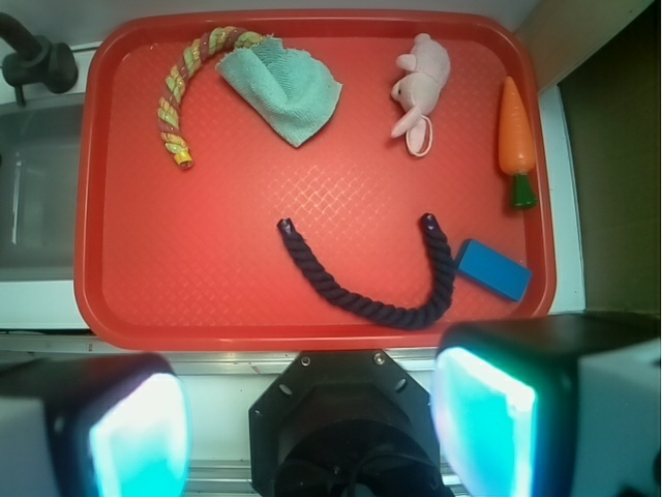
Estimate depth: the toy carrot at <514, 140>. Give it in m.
It's 0.287 metres away.
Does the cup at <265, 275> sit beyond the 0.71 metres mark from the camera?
I can't see the cup here.
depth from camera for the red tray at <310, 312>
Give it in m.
Somewhere near 0.290 metres.
